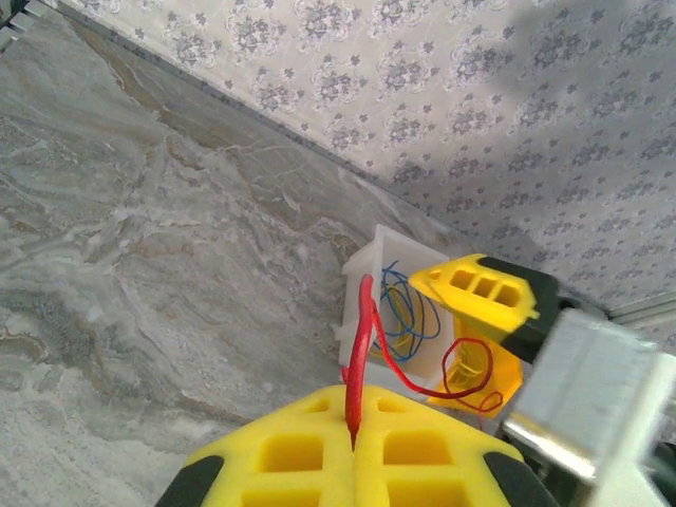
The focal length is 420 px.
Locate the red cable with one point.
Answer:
(361, 329)

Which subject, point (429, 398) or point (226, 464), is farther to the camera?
point (429, 398)

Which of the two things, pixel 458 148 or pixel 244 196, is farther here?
pixel 458 148

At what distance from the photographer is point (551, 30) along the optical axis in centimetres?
44.8

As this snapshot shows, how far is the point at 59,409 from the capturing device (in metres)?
0.328

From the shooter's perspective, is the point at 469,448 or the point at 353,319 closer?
the point at 469,448

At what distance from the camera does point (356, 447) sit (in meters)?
0.065

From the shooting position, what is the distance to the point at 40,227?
372 millimetres

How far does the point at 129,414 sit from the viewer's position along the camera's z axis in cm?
35.2

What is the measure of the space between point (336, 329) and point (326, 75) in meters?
0.319

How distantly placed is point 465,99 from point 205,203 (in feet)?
1.148

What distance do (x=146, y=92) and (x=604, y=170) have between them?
24.97 inches

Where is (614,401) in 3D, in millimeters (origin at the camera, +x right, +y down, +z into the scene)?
(73, 40, 110)

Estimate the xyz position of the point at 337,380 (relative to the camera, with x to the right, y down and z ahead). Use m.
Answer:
(-0.007, 0.146, 0.477)

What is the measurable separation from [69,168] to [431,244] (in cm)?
49.7

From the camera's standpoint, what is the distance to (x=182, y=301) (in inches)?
16.37

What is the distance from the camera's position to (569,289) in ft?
2.930

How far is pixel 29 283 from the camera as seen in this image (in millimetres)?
350

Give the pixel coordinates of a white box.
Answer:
[359, 277]
